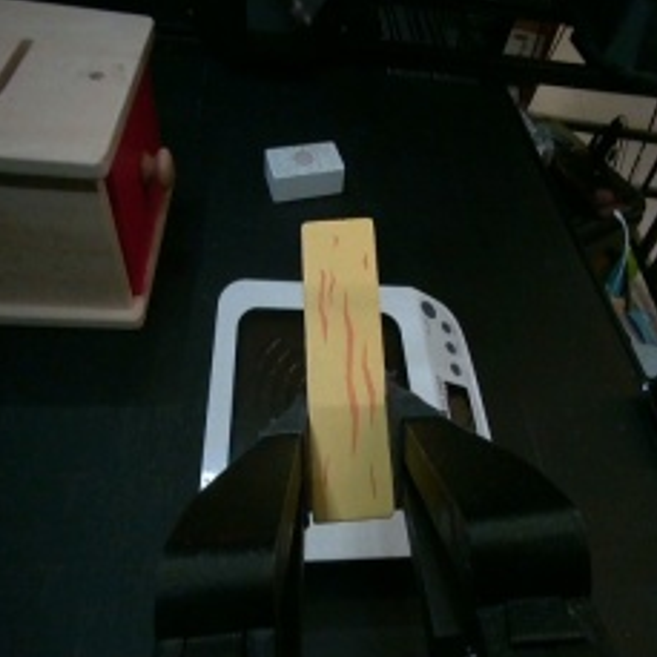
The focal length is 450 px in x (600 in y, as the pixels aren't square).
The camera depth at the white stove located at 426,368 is 29.5 centimeters.
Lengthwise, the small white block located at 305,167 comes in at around 7.1 centimeters.
